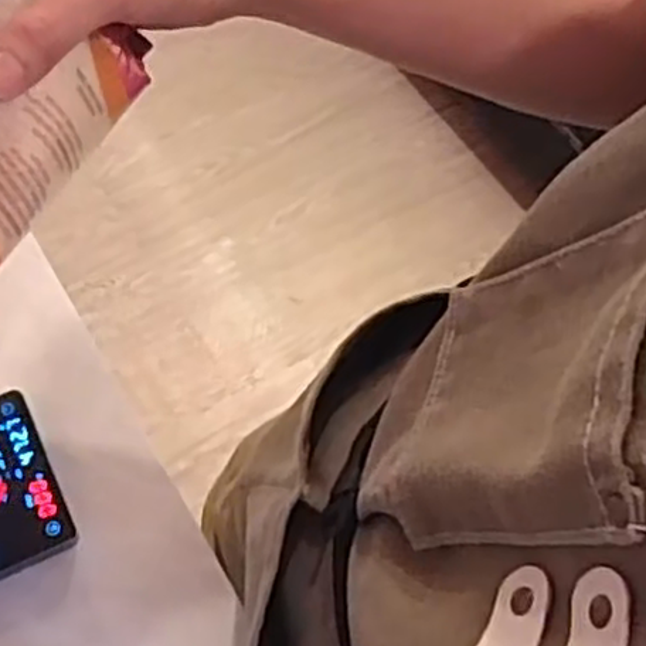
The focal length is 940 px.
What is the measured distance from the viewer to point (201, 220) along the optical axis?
5.402ft

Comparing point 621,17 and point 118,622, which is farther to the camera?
point 118,622

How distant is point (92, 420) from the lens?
0.550m

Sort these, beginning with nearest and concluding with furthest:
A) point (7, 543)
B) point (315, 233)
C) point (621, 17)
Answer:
point (621, 17) < point (7, 543) < point (315, 233)

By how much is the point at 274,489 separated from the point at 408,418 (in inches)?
4.52

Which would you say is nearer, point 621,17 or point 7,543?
point 621,17

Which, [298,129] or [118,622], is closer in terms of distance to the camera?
[118,622]

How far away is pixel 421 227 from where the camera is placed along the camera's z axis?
1696 mm

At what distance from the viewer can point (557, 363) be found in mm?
328

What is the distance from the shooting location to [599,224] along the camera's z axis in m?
0.337

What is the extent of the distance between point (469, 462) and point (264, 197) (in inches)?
54.59

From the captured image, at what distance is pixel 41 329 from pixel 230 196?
1130 mm

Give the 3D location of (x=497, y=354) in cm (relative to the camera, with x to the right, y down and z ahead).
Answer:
(6.3, 1.1, 36.3)

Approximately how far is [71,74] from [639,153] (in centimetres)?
21.4

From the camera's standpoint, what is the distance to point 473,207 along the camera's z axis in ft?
5.635

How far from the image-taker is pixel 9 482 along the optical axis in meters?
0.505

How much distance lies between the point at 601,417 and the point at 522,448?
1.61 inches

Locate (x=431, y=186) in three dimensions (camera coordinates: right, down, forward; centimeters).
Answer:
(18.9, -24.7, 171.6)

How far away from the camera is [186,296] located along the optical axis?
157.5 cm

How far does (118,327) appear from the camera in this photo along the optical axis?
1.528m

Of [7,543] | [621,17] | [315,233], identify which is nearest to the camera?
[621,17]

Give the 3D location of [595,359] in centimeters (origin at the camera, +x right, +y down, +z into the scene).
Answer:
(7.8, 1.0, 28.8)

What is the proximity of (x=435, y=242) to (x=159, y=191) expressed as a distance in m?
0.502
